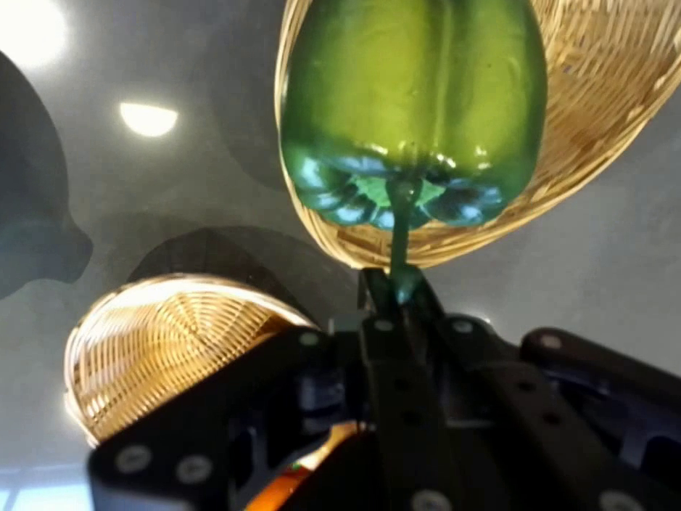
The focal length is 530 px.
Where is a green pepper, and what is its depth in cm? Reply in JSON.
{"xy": [416, 92], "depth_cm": 13.7}
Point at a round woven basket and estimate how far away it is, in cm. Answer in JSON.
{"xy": [626, 34], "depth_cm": 26.4}
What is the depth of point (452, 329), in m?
0.127
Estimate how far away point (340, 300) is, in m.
0.362
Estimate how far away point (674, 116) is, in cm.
32.3
